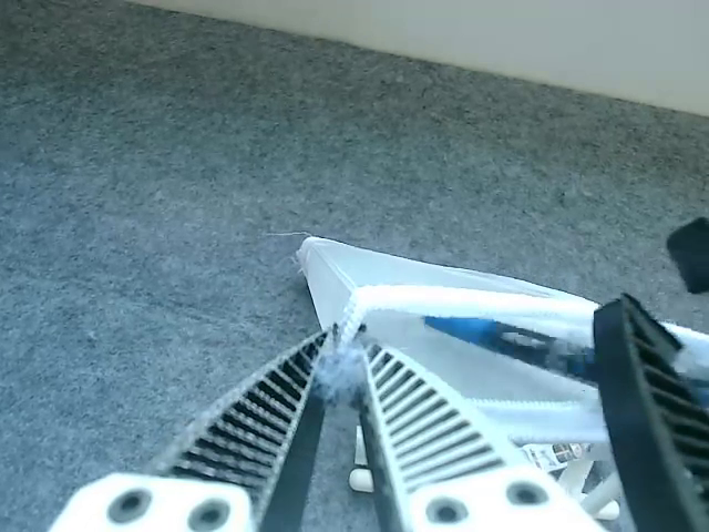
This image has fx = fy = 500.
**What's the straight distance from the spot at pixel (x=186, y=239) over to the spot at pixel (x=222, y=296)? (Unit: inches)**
Around 2.0 in, point to point.

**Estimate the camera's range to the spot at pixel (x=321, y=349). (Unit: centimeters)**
It's 12.6 cm away.

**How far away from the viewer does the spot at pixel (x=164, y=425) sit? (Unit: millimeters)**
Approximately 274 mm.

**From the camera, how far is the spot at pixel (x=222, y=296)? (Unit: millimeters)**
That's 313 mm.

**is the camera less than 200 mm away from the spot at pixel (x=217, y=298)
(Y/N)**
N

